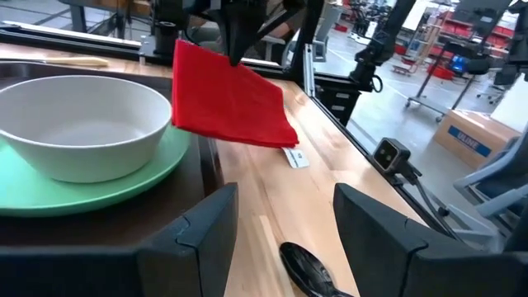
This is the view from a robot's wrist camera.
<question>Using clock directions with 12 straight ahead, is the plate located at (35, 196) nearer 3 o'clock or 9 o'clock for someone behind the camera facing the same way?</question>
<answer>9 o'clock</answer>
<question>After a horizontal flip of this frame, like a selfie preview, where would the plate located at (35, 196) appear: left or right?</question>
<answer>right</answer>
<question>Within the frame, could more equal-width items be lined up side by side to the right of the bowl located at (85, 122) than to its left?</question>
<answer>yes</answer>
